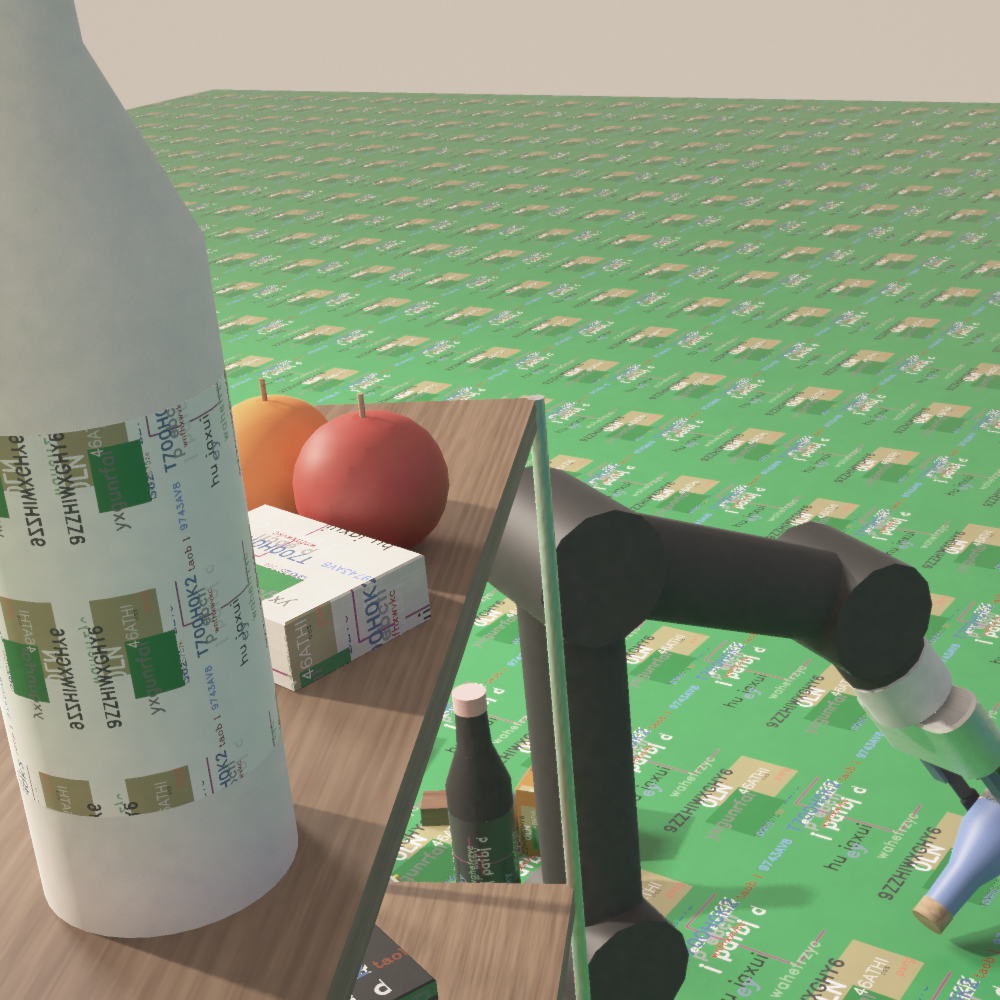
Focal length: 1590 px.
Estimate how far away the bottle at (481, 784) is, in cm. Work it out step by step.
Actual size ≈ 5.9 cm
Edges: (445, 788), (511, 781)
Size in pixels = √((511 - 445)² + (788 - 781)²) = 66 px
Depth = focal length × actual size / size in pixels = 1590 × 5.9 / 66 = 142.1 cm
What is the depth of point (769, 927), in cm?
143.1
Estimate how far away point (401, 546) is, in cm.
65.6
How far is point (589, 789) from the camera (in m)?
1.121
